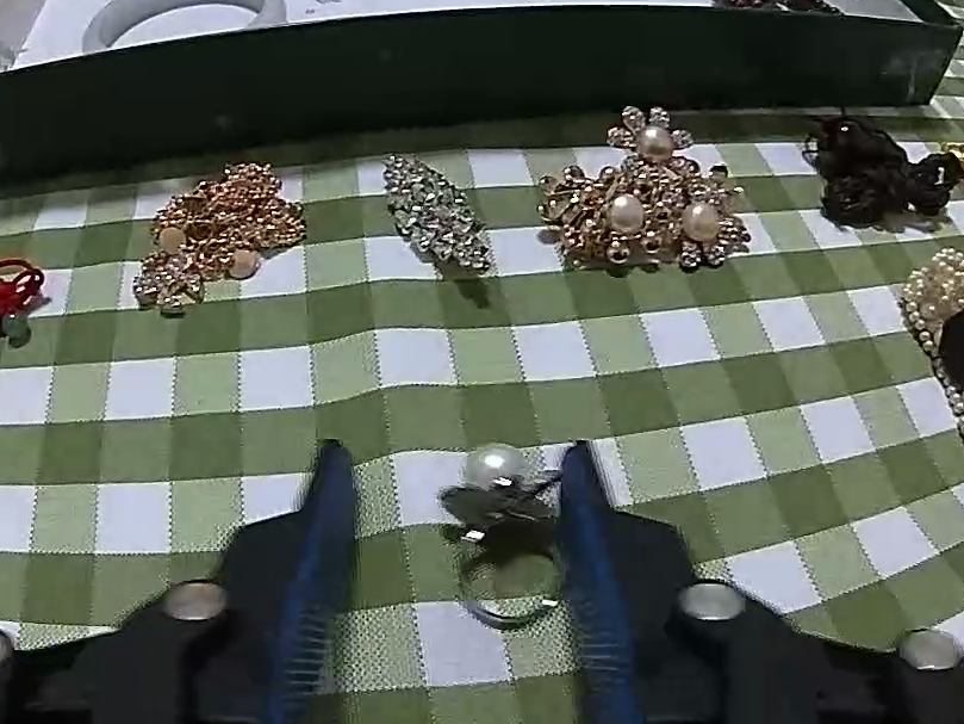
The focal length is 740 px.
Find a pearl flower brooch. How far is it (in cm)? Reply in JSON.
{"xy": [644, 211], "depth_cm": 16.3}
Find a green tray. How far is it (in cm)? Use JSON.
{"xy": [435, 74], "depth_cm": 18.3}
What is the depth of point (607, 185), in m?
0.166
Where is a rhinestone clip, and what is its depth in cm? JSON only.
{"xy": [437, 229], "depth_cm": 16.3}
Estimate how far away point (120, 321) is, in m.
0.151
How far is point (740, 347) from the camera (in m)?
0.153
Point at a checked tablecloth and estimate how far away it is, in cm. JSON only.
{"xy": [697, 372], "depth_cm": 14.9}
